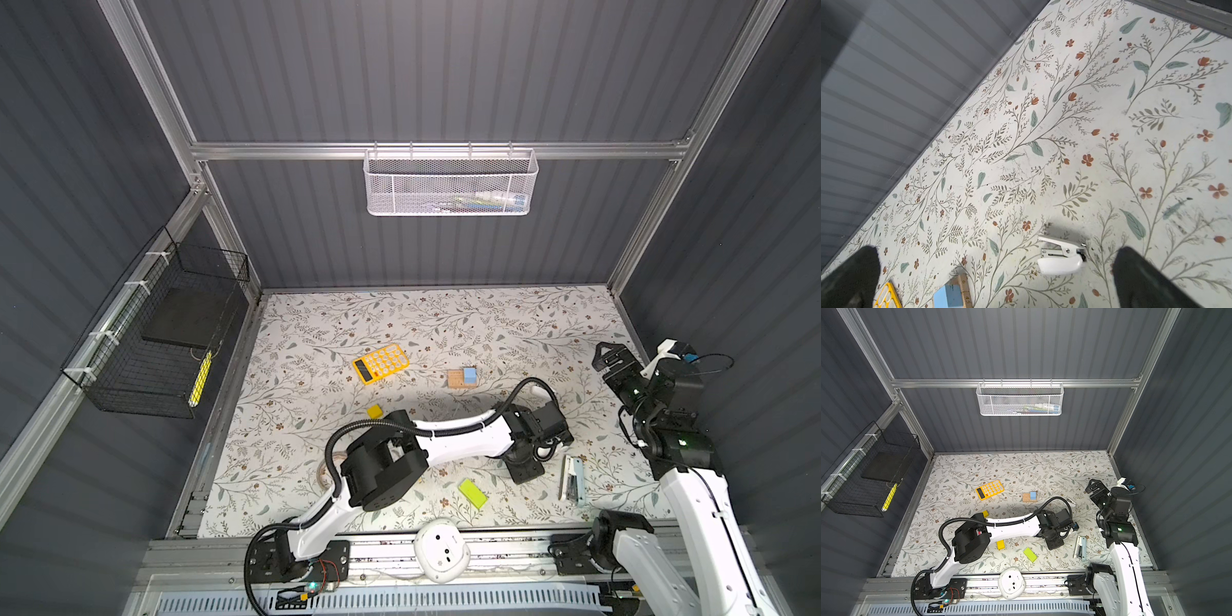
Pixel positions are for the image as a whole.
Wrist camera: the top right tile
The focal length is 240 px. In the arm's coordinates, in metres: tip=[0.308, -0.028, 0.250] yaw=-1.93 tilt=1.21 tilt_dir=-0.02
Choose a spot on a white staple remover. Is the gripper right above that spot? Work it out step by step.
White staple remover: at (1059, 256)
Spot straight below the gripper: (1149, 283)
Gap right in the image ≈ -0.086 m
Gap up in the image ≈ 0.029 m
Image right, in the arm's axes = (cos(yaw), sin(yaw)) = (cos(-1.93), sin(-1.93)) = (-0.352, -0.936)
Image up, in the arm's axes = (-sin(yaw), cos(yaw)) = (0.936, -0.352)
Move = gap right × image right + gap up × image up = -0.086 × (-0.352, -0.936) + 0.029 × (0.936, -0.352) = (0.057, 0.070) m
Goal = tip + move = (0.308, -0.028) + (0.057, 0.070) = (0.365, 0.042) m
Length of the move = √(0.057² + 0.070²) = 0.090 m
Lined up (within 0.02 m)? 0.090 ≥ 0.02, so no
